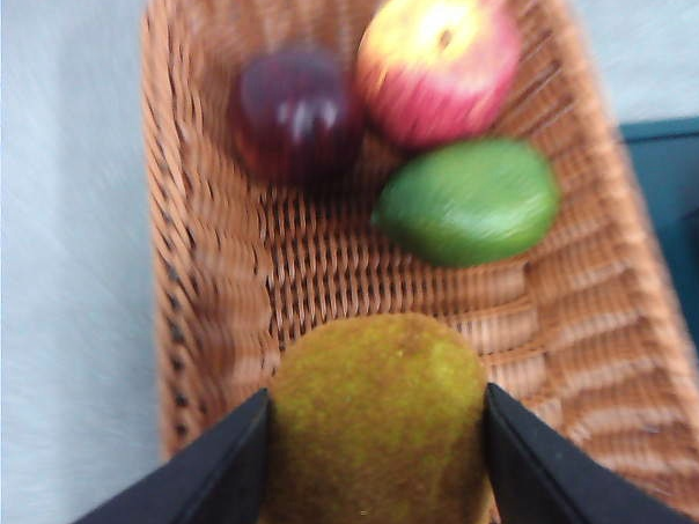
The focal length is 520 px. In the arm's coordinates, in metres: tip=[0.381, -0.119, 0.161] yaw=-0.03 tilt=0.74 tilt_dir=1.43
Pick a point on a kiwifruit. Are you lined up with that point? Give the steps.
Kiwifruit: pixel (376, 432)
Going straight down, the gripper lands at: (383, 402)
Offset right in the image ≈ -0.004 m
Offset up in the image ≈ -0.008 m
Image right, in the arm's axes = (cos(yaw), sin(yaw)) = (cos(-0.03), sin(-0.03)) = (1.000, -0.030)
Image up, in the arm's axes = (-sin(yaw), cos(yaw)) = (0.030, 1.000)
Move = offset right × image right + offset up × image up = -0.004 × (1.000, -0.030) + (-0.008) × (0.030, 1.000) = (-0.004, -0.008) m
New position = tip + move = (0.381, -0.119) + (-0.004, -0.008) = (0.377, -0.127) m
Distance to move = √((-0.004)² + (-0.008)²) = 0.009 m
Lined up (within 0.02 m)? 0.009 < 0.02, so yes
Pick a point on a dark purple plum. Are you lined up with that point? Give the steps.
Dark purple plum: pixel (295, 113)
Going straight down, the gripper lands at: (383, 402)
Offset right in the image ≈ -0.030 m
Offset up in the image ≈ 0.121 m
Image right, in the arm's axes = (cos(yaw), sin(yaw)) = (cos(-0.03), sin(-0.03)) = (1.000, -0.030)
Image up, in the arm's axes = (-sin(yaw), cos(yaw)) = (0.030, 1.000)
Move = offset right × image right + offset up × image up = -0.030 × (1.000, -0.030) + 0.121 × (0.030, 1.000) = (-0.026, 0.122) m
New position = tip + move = (0.381, -0.119) + (-0.026, 0.122) = (0.355, 0.003) m
Distance to move = √((-0.026)² + 0.122²) = 0.125 m
Lined up (within 0.02 m)? 0.125 ≥ 0.02, so no
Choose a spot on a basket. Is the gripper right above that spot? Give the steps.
Basket: pixel (579, 333)
Going straight down, the gripper lands at: (383, 402)
Offset right in the image ≈ 0.097 m
Offset up in the image ≈ 0.044 m
Image right, in the arm's axes = (cos(yaw), sin(yaw)) = (cos(-0.03), sin(-0.03)) = (1.000, -0.030)
Image up, in the arm's axes = (-sin(yaw), cos(yaw)) = (0.030, 1.000)
Move = offset right × image right + offset up × image up = 0.097 × (1.000, -0.030) + 0.044 × (0.030, 1.000) = (0.098, 0.041) m
New position = tip + move = (0.381, -0.119) + (0.098, 0.041) = (0.479, -0.078) m
Distance to move = √(0.098² + 0.041²) = 0.106 m
Lined up (within 0.02 m)? 0.106 ≥ 0.02, so no
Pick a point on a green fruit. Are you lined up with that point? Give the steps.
Green fruit: pixel (469, 203)
Going straight down, the gripper lands at: (383, 402)
Offset right in the image ≈ 0.042 m
Offset up in the image ≈ 0.089 m
Image right, in the arm's axes = (cos(yaw), sin(yaw)) = (cos(-0.03), sin(-0.03)) = (1.000, -0.030)
Image up, in the arm's axes = (-sin(yaw), cos(yaw)) = (0.030, 1.000)
Move = offset right × image right + offset up × image up = 0.042 × (1.000, -0.030) + 0.089 × (0.030, 1.000) = (0.045, 0.088) m
New position = tip + move = (0.381, -0.119) + (0.045, 0.088) = (0.426, -0.031) m
Distance to move = √(0.045² + 0.088²) = 0.099 m
Lined up (within 0.02 m)? 0.099 ≥ 0.02, so no
